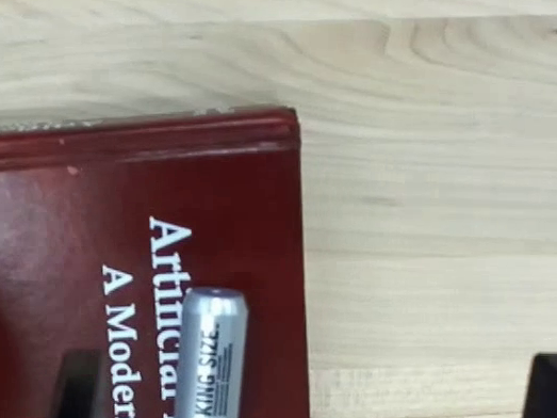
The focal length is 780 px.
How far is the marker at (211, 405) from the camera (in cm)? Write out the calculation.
Physical span ≈ 1.9 cm
Edges: (177, 403), (239, 408)
Span in pixels = √((239 − 177)² + (408 − 403)²) = 62 px
Distance = focal length × physical span / span in pixels = 780 × 1.9 / 62 = 23.9 cm
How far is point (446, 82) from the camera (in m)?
0.279
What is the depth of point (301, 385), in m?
0.262
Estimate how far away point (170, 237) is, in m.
0.250
